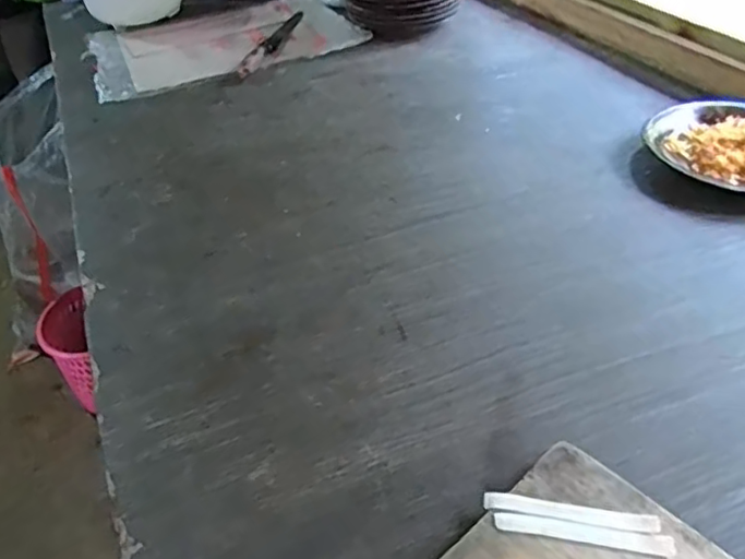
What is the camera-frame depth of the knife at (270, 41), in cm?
109.2
